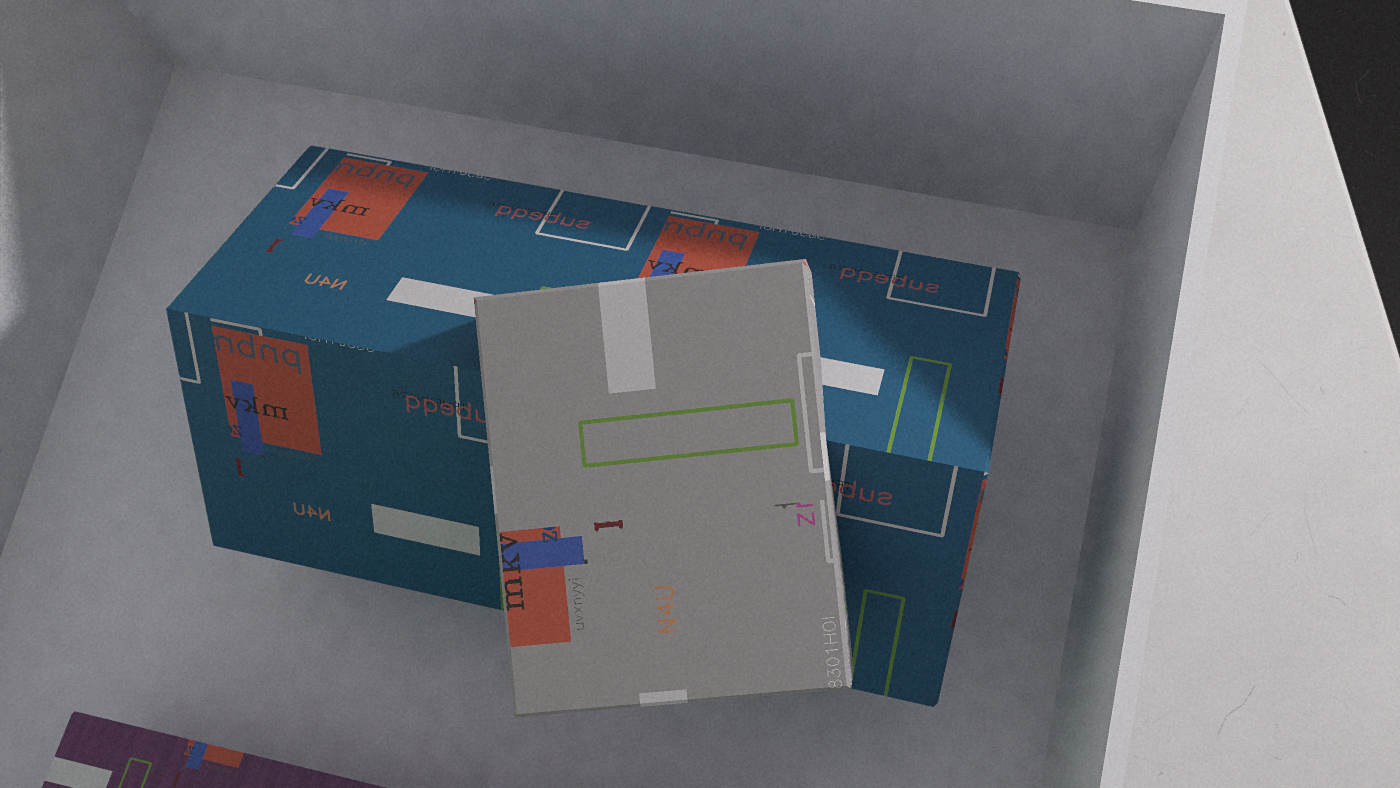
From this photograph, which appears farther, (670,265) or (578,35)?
(578,35)

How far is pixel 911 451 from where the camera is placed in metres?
0.33

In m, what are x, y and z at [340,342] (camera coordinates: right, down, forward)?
(-0.078, -0.011, 0.349)

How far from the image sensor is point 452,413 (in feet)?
1.16

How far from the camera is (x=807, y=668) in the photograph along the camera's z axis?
0.32 meters

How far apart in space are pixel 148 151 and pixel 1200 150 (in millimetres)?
312

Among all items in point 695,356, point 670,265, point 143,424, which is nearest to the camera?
point 695,356

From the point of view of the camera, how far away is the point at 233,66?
19.05 inches

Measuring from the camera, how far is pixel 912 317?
1.203ft

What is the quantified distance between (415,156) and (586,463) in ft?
0.59

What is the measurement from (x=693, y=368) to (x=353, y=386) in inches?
3.19

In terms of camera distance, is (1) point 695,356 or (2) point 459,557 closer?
(1) point 695,356

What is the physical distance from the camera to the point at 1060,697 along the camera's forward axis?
0.40m

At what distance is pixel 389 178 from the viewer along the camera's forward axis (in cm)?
40.1

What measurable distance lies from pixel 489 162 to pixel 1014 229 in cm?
15.4

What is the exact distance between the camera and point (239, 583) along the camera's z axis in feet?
1.45

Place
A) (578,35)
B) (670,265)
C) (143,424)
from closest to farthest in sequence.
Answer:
1. (670,265)
2. (578,35)
3. (143,424)

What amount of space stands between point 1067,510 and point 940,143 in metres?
0.10

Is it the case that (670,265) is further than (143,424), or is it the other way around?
(143,424)

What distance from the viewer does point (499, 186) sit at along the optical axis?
0.40 m

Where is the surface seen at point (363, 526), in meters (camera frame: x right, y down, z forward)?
(-0.080, 0.032, 0.383)

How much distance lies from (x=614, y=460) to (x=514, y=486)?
22 millimetres

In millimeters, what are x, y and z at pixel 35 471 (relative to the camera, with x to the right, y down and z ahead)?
(-190, 22, 458)
